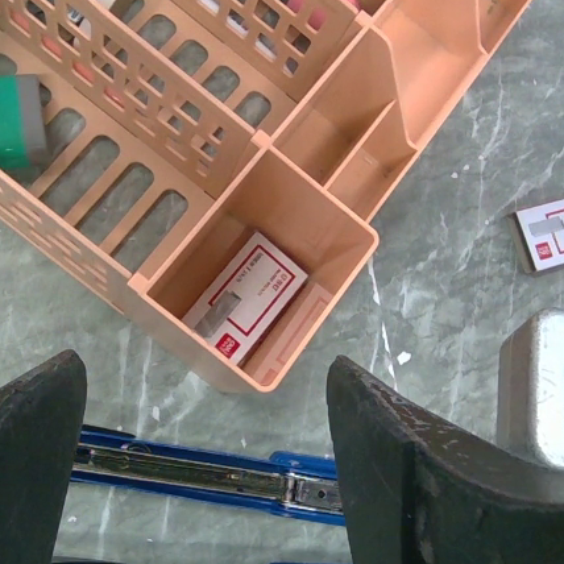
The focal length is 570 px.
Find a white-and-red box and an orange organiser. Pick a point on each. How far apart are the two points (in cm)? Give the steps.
White-and-red box: pixel (247, 297), depth ≈ 29.9 cm
Orange organiser: pixel (363, 73), depth ≈ 28.0 cm
Offset across the image ≈ 12.4 cm
Depth offset = 29.9 - 28.0 = 1.9 cm
Distance = √(offset across the image² + depth offset²) = √(12.4² + 1.9²) = 12.5 cm
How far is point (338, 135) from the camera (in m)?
0.326
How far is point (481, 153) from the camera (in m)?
0.363
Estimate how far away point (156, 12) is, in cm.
32.9
